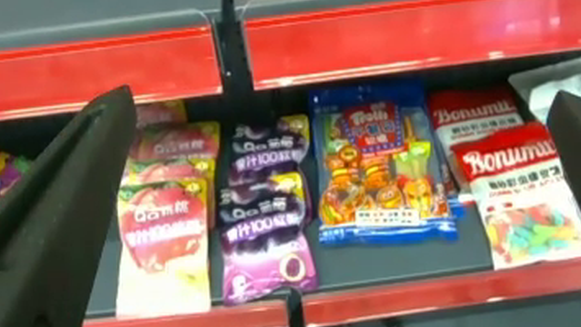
Depth estimate for point <535, 33>, please. (Unit: m) Digits only.
0.297
Depth estimate for point <444, 226>, please. (Unit: m) Digits only.
0.632
Depth estimate for point <341, 280>, please. (Unit: m) Digits only.
0.630
Depth estimate for point <53, 85>, please. (Unit: m) Digits only.
0.313
Depth estimate for point <315, 211>, please. (Unit: m) Digits only.
0.676
Depth estimate for point <174, 270>, please. (Unit: m) Digits only.
0.647
How far away does point <522, 206> sit from the point where this was shot in m? Digits only.
0.638
Q: distance between point <522, 206> and point <315, 211> in m? Digits only.
0.251
